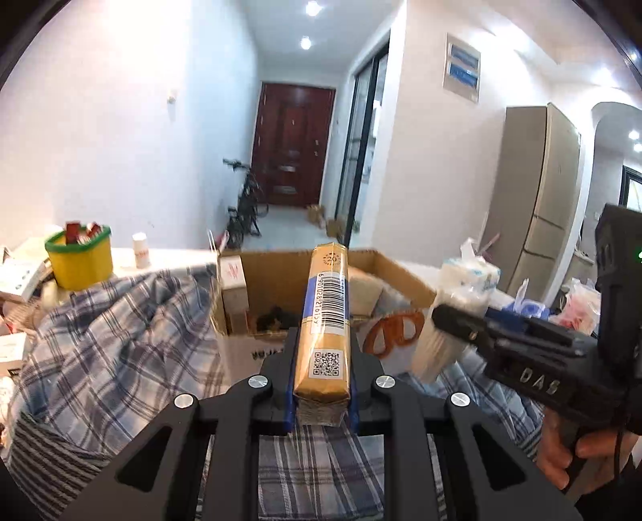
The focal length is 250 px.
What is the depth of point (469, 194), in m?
1.52
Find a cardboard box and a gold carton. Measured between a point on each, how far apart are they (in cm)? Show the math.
Cardboard box: at (275, 275), depth ≈ 28.5 cm
Gold carton: at (322, 377), depth ≈ 7.8 cm
Gap in the image plane ≈ 6.1 cm
Depth gap = 28.5 − 7.8 = 20.7 cm
Distance = √(gap in the image plane² + depth gap²) = √(6.1² + 20.7²) = 21.6 cm
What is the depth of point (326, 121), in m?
3.52
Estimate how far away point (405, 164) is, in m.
1.40
